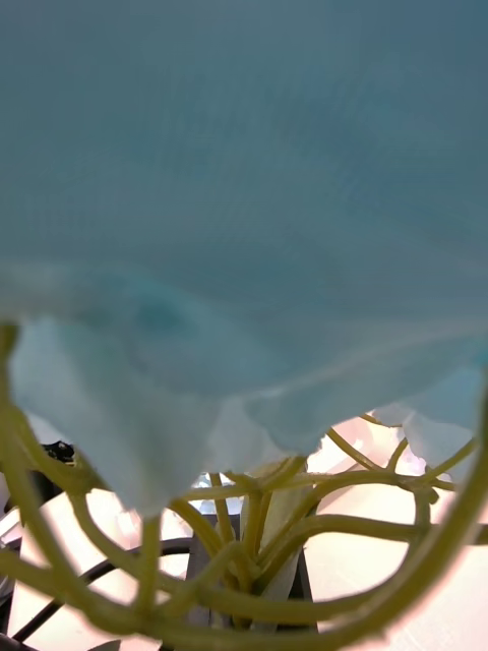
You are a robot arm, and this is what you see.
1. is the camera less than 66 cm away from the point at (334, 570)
Yes
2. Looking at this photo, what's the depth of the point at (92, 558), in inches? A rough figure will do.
25 in
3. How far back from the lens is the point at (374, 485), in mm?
563 mm
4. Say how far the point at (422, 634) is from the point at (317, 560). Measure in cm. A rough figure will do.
14 cm
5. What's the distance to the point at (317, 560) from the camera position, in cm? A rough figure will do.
49 cm
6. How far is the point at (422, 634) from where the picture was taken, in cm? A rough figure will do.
38 cm
